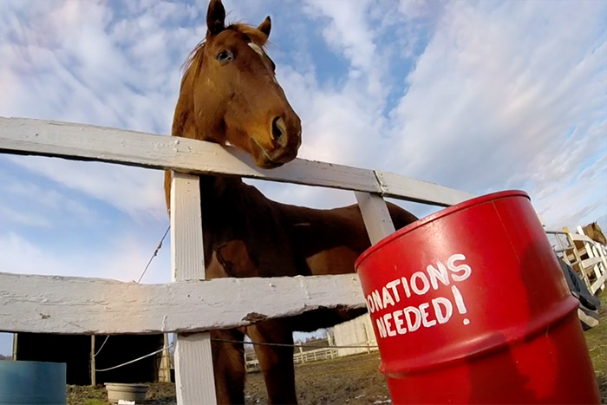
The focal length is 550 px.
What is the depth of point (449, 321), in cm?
166.6
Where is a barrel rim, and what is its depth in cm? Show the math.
Position in the image: (435, 218)
Endpoints: (354, 263), (522, 190)
Apparent size = √((522 - 354)² + (263 - 190)²) = 183 px
Real size ≈ 58.0 cm
Depth = focal length × real size / apparent size = 550 × 58.0 / 183 = 174.3 cm
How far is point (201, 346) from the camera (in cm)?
182.3
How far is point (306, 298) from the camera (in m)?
2.103
